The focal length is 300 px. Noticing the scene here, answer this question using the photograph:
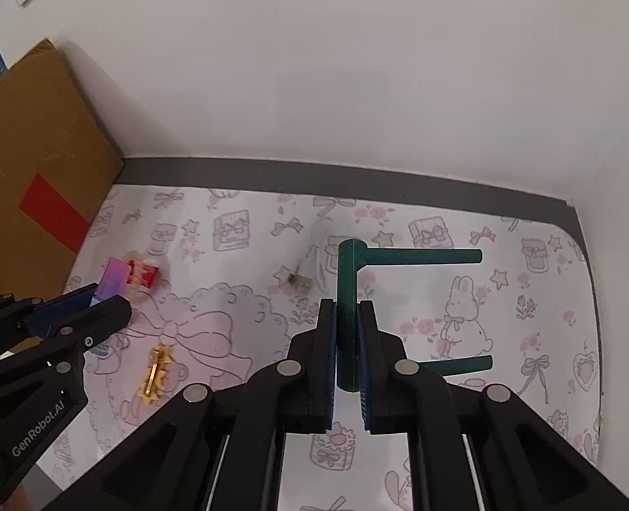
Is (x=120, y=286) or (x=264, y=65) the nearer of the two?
(x=120, y=286)

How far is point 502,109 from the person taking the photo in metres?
0.20

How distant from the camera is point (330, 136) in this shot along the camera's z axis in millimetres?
276

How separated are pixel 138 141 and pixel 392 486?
0.46 meters

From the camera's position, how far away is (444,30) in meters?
0.15

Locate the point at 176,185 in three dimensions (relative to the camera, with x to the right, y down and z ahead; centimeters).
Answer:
(-16.3, -7.8, 31.9)

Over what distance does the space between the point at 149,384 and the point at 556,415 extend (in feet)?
1.15

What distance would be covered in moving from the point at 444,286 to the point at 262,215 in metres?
0.18

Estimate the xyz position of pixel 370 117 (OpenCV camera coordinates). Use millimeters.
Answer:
(49, -123, 245)

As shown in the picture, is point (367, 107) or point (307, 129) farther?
point (307, 129)

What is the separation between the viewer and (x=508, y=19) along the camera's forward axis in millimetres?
125

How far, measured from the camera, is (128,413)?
0.21 metres

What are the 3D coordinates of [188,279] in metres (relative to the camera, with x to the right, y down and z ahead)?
(-0.118, 0.024, 0.263)

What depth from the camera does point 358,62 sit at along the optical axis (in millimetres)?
197

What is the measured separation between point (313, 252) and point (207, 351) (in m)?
0.13

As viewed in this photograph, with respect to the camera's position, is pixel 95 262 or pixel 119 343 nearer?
pixel 119 343

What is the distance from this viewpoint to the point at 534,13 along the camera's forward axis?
11.1 cm

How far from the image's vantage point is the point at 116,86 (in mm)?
243

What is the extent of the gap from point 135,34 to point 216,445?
311mm

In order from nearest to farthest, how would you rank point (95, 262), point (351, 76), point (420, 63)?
1. point (420, 63)
2. point (351, 76)
3. point (95, 262)

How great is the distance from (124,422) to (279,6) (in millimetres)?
368

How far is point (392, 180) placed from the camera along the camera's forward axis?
29.2 cm

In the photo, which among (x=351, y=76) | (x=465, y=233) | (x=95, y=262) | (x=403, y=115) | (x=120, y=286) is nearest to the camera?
(x=120, y=286)
